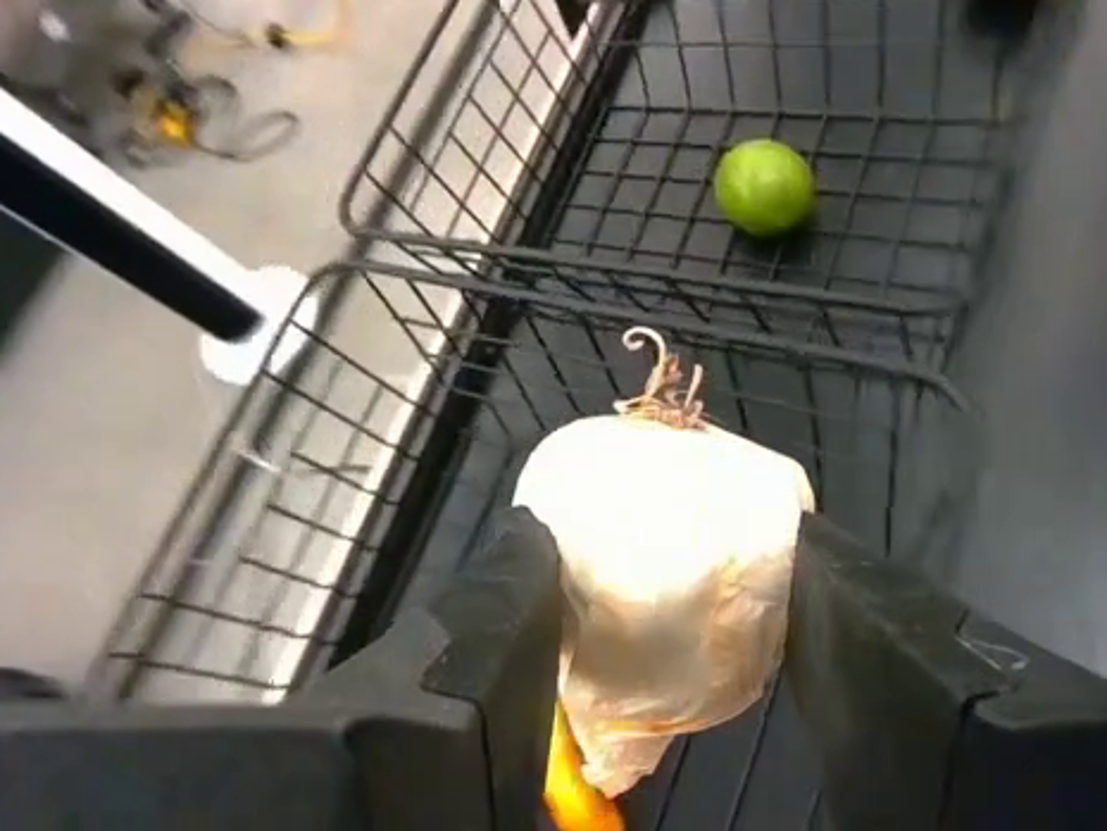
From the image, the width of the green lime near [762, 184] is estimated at 4.7 centimeters.
